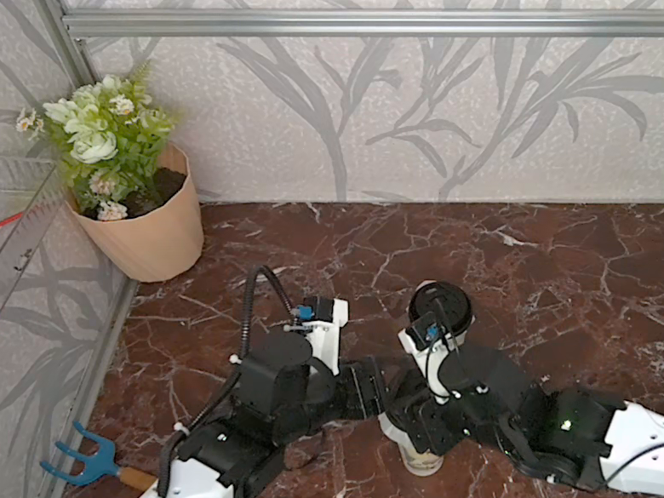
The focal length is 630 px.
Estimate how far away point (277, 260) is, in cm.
114.0
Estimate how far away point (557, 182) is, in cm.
124.2
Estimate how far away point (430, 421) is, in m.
0.674
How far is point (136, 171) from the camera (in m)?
0.997
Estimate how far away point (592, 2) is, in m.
0.959
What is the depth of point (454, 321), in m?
0.857
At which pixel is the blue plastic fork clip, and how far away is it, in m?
(100, 465), 0.902 m
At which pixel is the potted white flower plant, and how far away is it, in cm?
(133, 188), 104.2 cm
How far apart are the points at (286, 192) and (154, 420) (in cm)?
50.7
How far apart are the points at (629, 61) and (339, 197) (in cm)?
59.5
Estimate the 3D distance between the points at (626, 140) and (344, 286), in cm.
58.9
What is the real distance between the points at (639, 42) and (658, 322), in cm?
46.3
